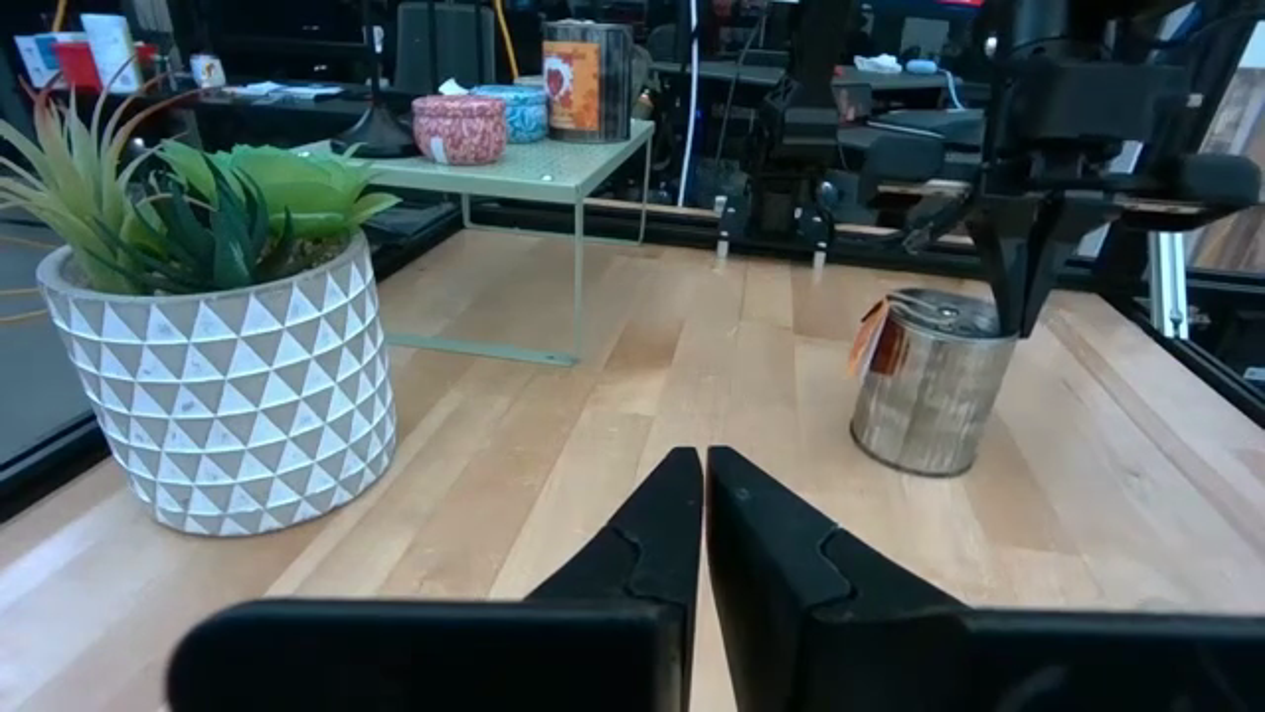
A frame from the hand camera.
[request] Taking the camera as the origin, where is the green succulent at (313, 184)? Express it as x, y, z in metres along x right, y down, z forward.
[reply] (-0.140, -0.077, 0.274)
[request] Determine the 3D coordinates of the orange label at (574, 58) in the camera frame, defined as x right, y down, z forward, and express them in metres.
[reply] (-0.052, -0.246, 0.514)
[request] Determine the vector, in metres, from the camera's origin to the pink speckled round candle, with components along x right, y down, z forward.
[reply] (-0.116, -0.157, 0.415)
